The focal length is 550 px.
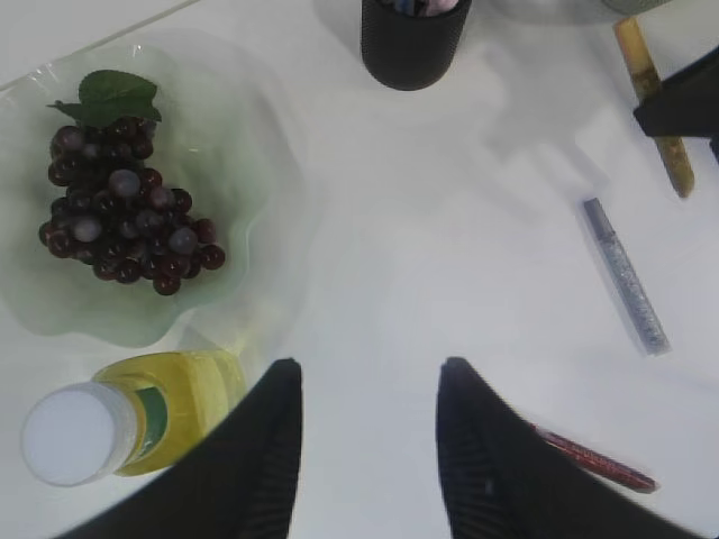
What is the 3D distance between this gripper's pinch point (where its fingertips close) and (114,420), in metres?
0.15

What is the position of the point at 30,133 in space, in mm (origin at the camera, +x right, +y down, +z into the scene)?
(-248, -89, 420)

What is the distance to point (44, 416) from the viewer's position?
0.735 feet

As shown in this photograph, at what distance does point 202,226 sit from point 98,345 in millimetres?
134

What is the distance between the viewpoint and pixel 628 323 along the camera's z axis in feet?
1.43

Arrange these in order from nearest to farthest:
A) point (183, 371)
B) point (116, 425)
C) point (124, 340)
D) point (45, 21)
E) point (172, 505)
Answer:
point (172, 505)
point (116, 425)
point (183, 371)
point (124, 340)
point (45, 21)

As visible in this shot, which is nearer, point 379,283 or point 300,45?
point 379,283

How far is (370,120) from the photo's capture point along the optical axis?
18.30 inches

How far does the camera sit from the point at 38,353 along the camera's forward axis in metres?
0.43

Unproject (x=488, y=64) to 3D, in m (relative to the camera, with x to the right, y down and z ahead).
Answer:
(0.109, -0.159, 0.474)

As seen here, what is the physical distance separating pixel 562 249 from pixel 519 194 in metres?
0.06

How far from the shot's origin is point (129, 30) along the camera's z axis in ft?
1.56

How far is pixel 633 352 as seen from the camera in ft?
1.42

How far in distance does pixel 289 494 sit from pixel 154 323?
1.039 ft

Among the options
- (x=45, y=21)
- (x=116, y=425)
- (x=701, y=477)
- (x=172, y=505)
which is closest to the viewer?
(x=172, y=505)

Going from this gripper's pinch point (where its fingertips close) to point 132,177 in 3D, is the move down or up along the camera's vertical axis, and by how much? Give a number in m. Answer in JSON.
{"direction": "up", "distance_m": 0.080}

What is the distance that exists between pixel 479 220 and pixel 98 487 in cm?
35.4

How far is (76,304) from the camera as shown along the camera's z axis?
0.40 metres

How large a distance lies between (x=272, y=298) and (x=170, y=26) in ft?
0.82

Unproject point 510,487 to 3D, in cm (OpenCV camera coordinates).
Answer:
(2.0, 3.1, 7.2)

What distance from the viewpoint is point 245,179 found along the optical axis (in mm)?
420

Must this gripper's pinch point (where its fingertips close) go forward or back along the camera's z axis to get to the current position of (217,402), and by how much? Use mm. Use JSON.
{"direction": "forward", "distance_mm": 216}

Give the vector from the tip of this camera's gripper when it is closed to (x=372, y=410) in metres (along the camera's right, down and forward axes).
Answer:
(0.007, 0.090, 0.302)

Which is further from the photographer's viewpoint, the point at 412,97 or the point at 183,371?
the point at 412,97

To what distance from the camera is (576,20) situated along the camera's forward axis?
482mm

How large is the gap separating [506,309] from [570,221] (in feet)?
0.29

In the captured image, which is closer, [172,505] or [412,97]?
[172,505]
